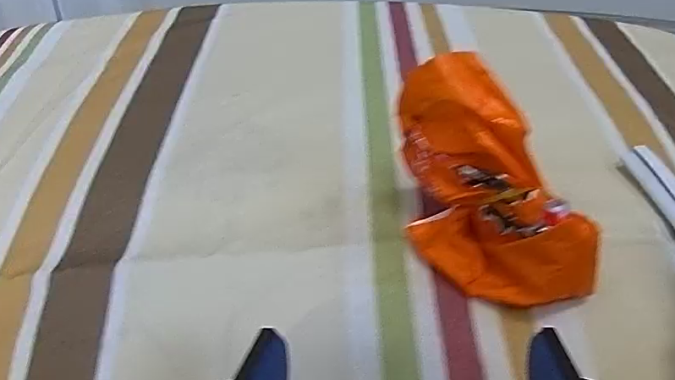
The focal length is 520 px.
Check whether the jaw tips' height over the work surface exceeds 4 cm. no
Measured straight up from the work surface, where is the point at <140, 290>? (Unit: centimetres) 0 cm
